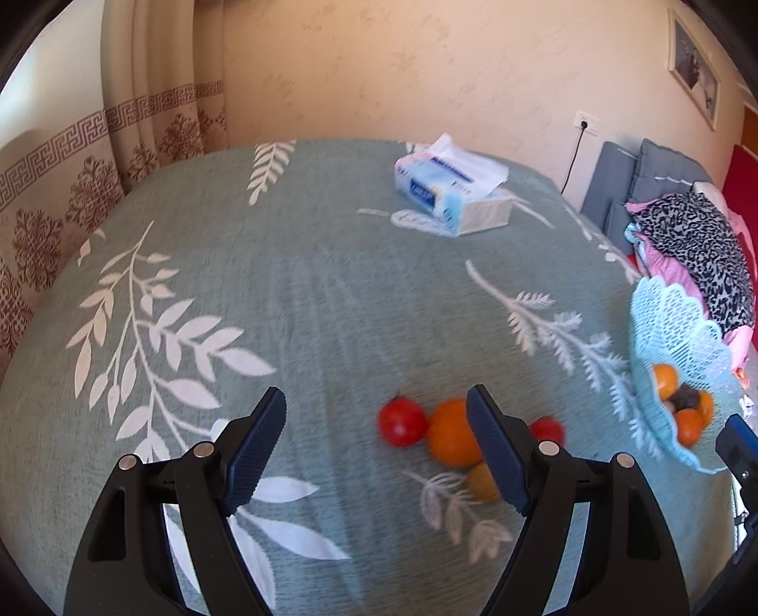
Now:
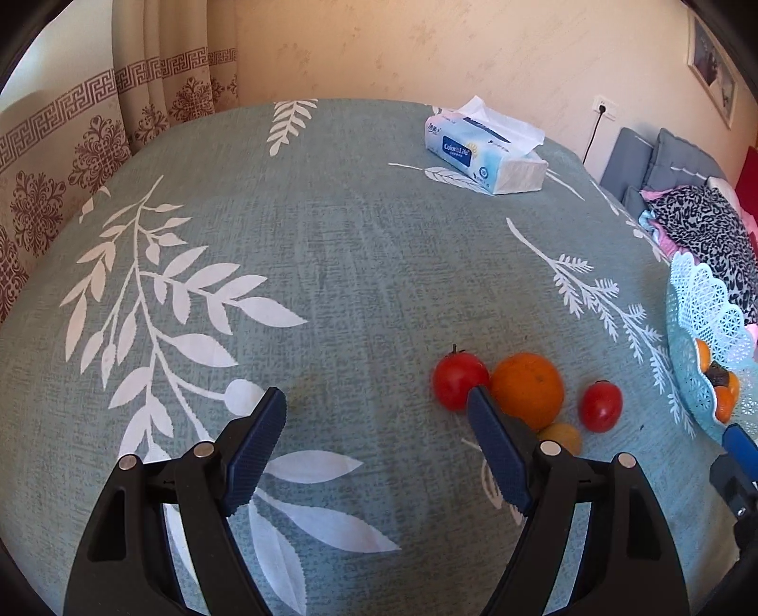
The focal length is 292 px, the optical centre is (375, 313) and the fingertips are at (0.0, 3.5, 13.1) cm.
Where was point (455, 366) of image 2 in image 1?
[397, 409]
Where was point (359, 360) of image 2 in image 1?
[318, 404]
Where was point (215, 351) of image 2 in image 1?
[203, 395]
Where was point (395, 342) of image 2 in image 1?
[350, 388]
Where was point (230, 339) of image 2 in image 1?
[214, 384]
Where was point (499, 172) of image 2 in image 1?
[460, 214]
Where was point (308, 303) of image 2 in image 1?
[278, 353]
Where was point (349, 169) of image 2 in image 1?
[319, 219]
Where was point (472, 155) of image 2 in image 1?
[436, 198]
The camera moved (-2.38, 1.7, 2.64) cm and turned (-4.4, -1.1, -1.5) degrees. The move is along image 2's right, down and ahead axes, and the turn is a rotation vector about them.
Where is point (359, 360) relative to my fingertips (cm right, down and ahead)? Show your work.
Match in image 1: (318, 404)
Lens distortion: too large to triangulate
Depth ≈ 14.3 cm
Right of the camera = (x - centre x) × depth / focal length = (359 - 375) × 14.3 / 292 = -0.8 cm
Down from the camera = (y - centre y) × depth / focal length = (360 - 313) × 14.3 / 292 = 2.3 cm
Offset = (right, down, depth) - fingertips = (-0.8, 2.3, 14.3) - (0.0, 3.5, 13.1) = (-0.8, -1.2, 1.2) cm
Between the fingers? no
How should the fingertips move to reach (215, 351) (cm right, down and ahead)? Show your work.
Match in image 1: (203, 395)
Lens distortion: too large to triangulate
Depth ≈ 13.6 cm
Right of the camera ≈ -8.4 cm
Down from the camera ≈ 2.0 cm
Offset = (right, down, depth) - fingertips = (-8.4, 2.0, 13.6) - (0.0, 3.5, 13.1) = (-8.4, -1.5, 0.5) cm
Between the fingers? no
